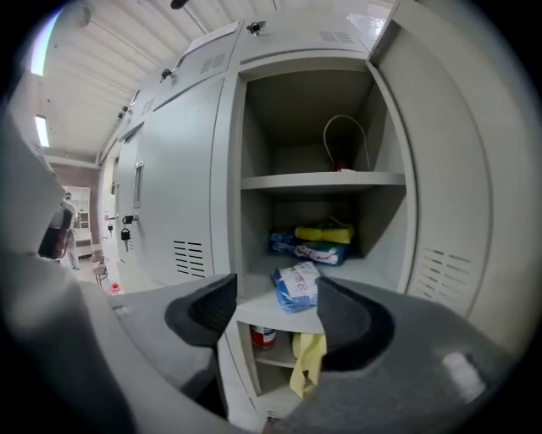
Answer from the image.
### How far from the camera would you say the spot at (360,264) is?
The depth is 30.4 cm.

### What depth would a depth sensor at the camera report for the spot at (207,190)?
The depth is 17.9 cm.

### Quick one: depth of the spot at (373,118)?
22.3 cm from the camera.

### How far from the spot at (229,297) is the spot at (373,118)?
The distance is about 43.2 cm.

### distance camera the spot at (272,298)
It's about 19.6 cm away.

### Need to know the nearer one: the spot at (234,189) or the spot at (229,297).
That's the spot at (229,297).

